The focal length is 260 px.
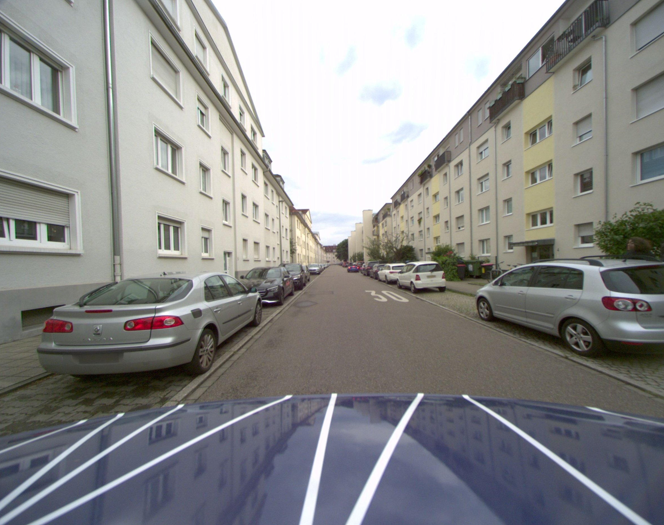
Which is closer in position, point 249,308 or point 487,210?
point 249,308

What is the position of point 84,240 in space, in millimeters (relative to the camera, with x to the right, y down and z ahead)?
(-6324, -563, 6594)

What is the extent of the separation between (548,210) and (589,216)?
9.60 ft

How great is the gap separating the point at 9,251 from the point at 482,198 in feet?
86.4

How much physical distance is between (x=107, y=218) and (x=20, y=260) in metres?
2.33

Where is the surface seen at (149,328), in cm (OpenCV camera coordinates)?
(-207, 75, 291)

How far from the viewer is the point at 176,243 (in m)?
10.5

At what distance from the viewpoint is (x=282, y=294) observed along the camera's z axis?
31.4 feet

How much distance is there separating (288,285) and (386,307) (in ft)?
13.9

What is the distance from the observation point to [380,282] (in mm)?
21103

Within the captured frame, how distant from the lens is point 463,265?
1777 cm

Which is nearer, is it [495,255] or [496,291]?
[496,291]

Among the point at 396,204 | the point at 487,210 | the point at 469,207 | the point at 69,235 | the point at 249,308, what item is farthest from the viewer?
the point at 396,204

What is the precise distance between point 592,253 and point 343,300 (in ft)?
42.2

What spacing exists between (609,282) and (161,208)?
11935mm

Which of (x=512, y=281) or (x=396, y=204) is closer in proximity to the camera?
(x=512, y=281)

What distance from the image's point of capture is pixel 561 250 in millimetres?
14497

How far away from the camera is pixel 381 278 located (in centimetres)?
2013

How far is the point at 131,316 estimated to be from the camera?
9.94 feet

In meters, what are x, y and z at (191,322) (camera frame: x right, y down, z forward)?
(-1.88, 0.80, 3.42)

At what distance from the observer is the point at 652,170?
10.5 metres

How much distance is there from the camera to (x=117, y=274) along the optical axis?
7386 mm

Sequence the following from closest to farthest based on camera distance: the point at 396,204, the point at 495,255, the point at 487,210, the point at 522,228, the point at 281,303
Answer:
the point at 281,303
the point at 522,228
the point at 495,255
the point at 487,210
the point at 396,204
